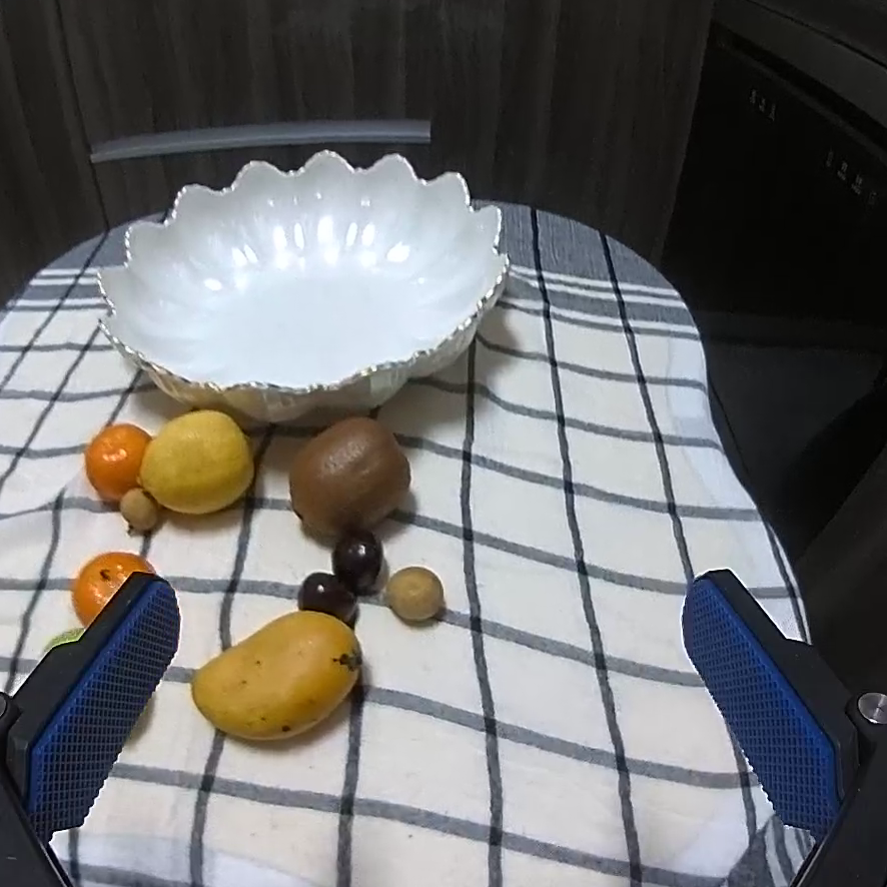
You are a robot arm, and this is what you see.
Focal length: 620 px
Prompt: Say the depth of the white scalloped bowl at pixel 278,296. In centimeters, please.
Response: approx. 46.4 cm

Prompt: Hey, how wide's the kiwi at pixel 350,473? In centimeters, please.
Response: approx. 6.1 cm

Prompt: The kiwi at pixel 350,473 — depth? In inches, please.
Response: approx. 11.8 in

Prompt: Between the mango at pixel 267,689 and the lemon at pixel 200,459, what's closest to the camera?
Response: the mango

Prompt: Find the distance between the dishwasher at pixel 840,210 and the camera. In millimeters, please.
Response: approx. 483 mm

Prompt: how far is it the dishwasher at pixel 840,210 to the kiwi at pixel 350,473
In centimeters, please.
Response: approx. 51.9 cm

